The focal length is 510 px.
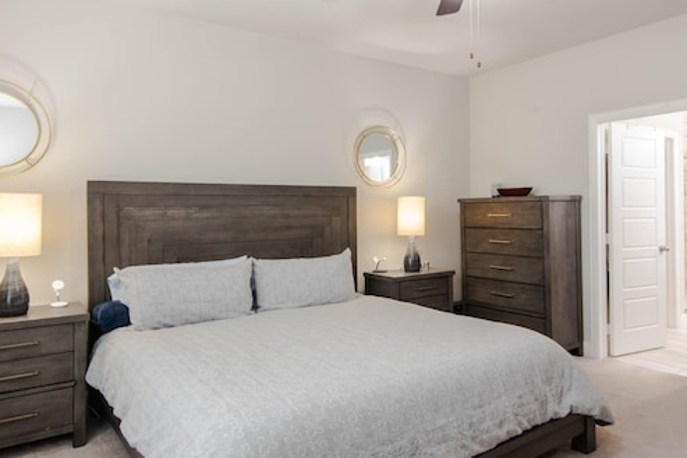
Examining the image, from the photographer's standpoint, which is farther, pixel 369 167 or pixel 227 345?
pixel 369 167

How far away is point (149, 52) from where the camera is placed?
11.6ft

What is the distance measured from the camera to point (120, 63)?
11.3 feet

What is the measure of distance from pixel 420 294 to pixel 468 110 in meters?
2.16

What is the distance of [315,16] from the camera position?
3551 millimetres

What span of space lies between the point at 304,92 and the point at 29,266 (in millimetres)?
2305

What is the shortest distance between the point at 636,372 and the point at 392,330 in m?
2.37

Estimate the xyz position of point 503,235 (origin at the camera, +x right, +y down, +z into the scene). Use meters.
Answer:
(1.42, 0.06, 4.46)

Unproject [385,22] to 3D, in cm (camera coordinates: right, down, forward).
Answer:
(31, -150, 366)

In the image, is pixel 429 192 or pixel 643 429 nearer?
pixel 643 429

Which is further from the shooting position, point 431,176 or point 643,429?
point 431,176

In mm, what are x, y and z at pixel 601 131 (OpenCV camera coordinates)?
(2168, -820, 4164)

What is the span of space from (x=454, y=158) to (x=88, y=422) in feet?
12.6

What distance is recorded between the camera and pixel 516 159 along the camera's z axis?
15.8 ft

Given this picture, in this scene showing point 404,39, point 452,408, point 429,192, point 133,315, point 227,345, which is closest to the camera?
point 452,408

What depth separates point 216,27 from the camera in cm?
377

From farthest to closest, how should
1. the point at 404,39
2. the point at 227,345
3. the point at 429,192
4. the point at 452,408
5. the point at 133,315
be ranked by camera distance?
1. the point at 429,192
2. the point at 404,39
3. the point at 133,315
4. the point at 227,345
5. the point at 452,408

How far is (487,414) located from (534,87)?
3.45 meters

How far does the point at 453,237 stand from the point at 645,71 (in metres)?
2.25

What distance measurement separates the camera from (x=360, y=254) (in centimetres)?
451

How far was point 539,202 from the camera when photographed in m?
4.11

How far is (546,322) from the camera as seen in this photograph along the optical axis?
4099 millimetres

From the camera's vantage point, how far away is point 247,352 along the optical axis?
2365 millimetres
